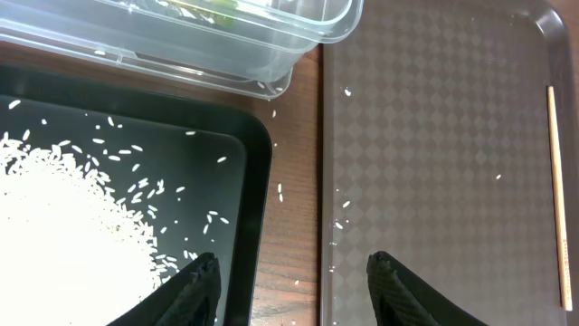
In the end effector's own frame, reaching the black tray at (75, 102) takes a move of 0.139 meters to the left, 0.025 meters up and 0.115 meters forward.
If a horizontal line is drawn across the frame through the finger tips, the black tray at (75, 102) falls above it.
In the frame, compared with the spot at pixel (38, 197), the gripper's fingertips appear lower.
